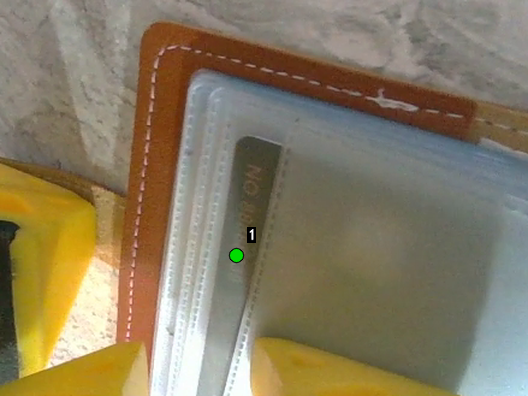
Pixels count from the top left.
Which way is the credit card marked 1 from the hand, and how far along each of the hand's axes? Right 0.6 cm; up 2.0 cm; forward 0.8 cm.
